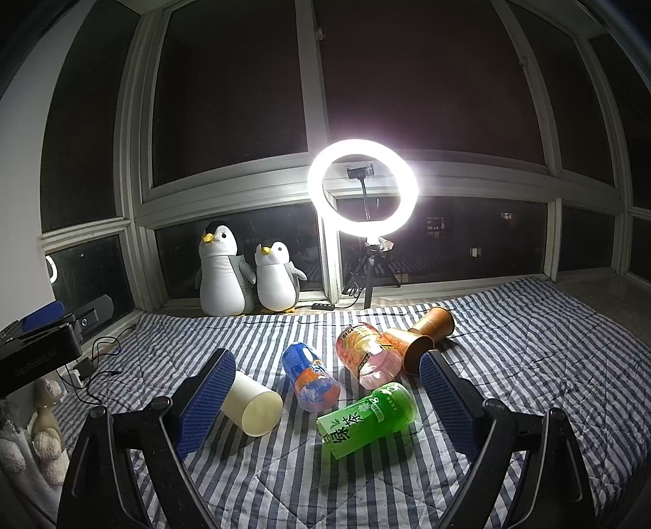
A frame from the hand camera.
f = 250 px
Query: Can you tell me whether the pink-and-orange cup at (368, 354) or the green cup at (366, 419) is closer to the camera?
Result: the green cup
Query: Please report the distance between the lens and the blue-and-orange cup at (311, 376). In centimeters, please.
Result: roughly 34.9 cm
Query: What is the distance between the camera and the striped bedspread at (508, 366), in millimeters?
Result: roughly 363 mm
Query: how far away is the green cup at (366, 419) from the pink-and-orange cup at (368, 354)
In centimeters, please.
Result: roughly 11.8 cm
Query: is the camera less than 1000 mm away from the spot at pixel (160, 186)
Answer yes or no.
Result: yes
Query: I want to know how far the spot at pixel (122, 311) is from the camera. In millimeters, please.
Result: roughly 730 mm
